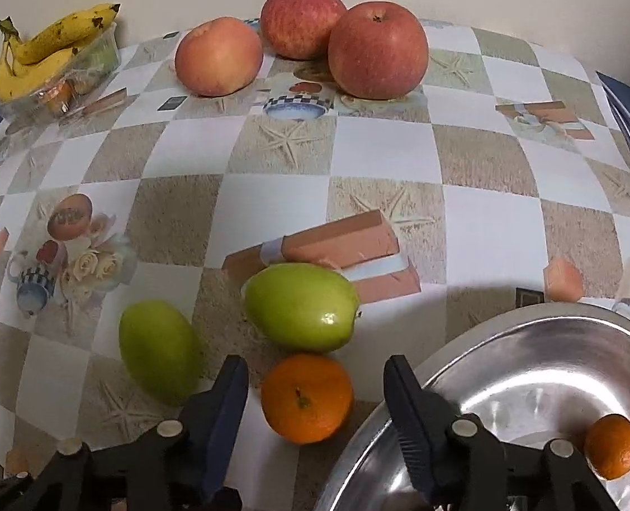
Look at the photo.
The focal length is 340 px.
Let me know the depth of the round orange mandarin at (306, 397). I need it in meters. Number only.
0.126
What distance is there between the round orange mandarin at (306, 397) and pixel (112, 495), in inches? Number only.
3.3
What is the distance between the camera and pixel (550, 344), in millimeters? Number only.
136
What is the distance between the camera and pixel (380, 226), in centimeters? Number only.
18.7
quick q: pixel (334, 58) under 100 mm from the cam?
no
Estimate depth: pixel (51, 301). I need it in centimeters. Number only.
19.1
